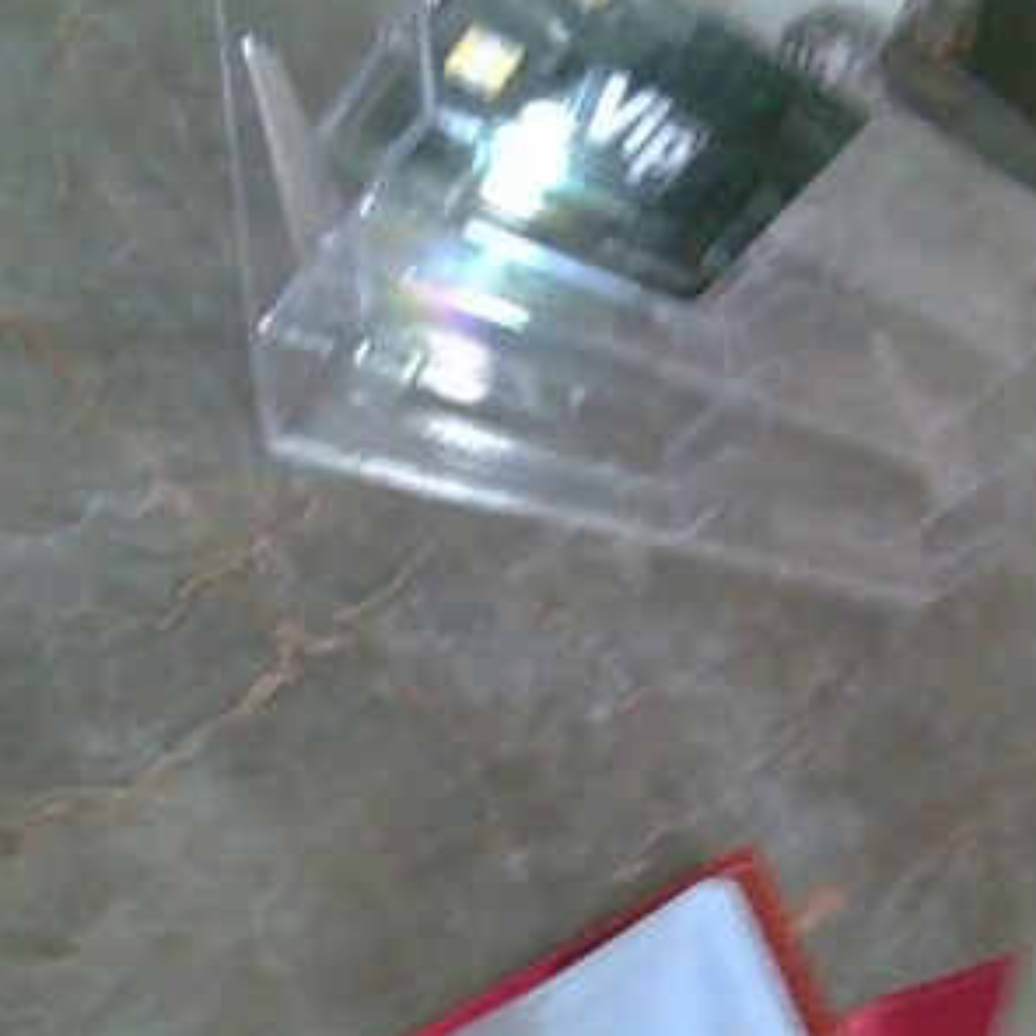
Exceeds 7 centimeters in width: the dark VIP card at pixel (610, 124)? (Y/N)
N
Compute the depth of the dark VIP card at pixel (610, 124) in camera coordinates. [cm] Tell me briefly.
The camera is 24.0 centimeters from the dark VIP card at pixel (610, 124).
